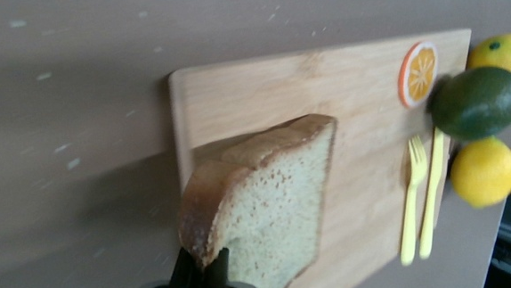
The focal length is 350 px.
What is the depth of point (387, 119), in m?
0.299
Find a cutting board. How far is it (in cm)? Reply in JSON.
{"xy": [224, 102], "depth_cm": 20.0}
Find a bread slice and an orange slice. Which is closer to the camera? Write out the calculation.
Bread slice: pixel (253, 201), depth ≈ 20.9 cm
Orange slice: pixel (418, 70), depth ≈ 30.0 cm
Depths: 20.9 < 30.0
Closer: bread slice
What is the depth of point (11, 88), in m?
0.152
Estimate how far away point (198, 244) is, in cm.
15.5
